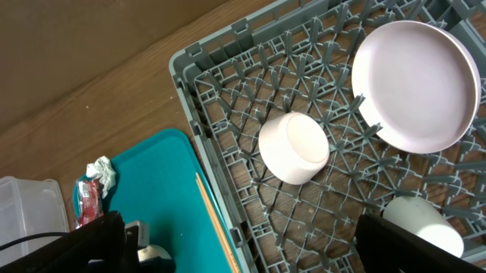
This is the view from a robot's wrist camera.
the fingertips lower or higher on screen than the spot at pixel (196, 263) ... higher
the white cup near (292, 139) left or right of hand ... right
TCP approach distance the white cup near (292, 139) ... 25.5 centimeters
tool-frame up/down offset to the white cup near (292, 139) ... 8.5 centimeters down
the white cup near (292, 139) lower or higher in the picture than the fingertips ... higher
